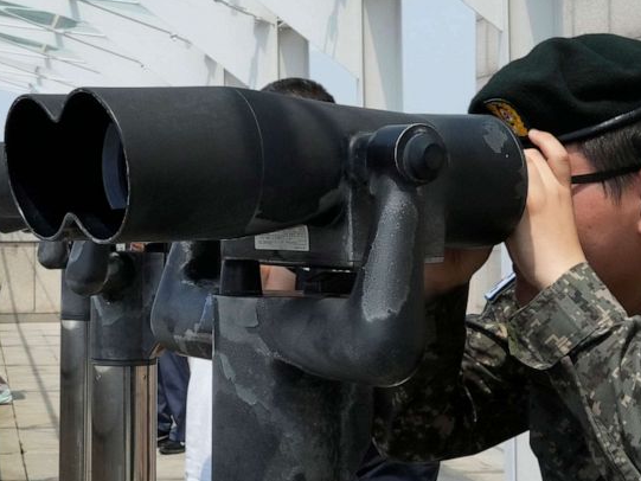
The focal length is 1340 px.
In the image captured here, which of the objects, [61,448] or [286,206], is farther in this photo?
[61,448]

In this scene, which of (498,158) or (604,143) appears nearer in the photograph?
(498,158)

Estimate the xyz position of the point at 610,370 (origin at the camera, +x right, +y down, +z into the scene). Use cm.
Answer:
(32, 14, 149)

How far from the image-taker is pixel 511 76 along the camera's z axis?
1727mm

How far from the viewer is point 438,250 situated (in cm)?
132

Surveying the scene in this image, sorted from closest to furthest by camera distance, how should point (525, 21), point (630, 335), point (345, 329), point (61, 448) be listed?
point (345, 329)
point (630, 335)
point (61, 448)
point (525, 21)

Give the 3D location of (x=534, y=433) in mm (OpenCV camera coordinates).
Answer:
(313, 281, 1962)

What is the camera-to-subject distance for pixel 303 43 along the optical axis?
10.5m

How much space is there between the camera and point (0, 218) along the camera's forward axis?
9.06 feet

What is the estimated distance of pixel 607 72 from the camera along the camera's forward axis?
1.70m

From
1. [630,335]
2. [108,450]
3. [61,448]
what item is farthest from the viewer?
[61,448]

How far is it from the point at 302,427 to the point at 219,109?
1.12 ft

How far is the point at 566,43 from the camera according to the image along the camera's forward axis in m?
1.76

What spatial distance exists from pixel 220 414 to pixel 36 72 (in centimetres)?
2222

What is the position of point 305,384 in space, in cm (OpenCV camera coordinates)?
(-2, 14, 132)

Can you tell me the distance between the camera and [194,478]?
4.05 metres

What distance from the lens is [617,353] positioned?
4.91ft

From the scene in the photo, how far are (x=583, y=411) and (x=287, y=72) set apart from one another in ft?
29.7

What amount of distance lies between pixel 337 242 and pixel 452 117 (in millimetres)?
202

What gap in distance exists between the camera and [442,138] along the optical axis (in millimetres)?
1310

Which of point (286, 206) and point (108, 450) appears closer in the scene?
point (286, 206)

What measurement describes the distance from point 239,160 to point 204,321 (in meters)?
0.48

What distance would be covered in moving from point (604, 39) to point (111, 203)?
0.74 meters
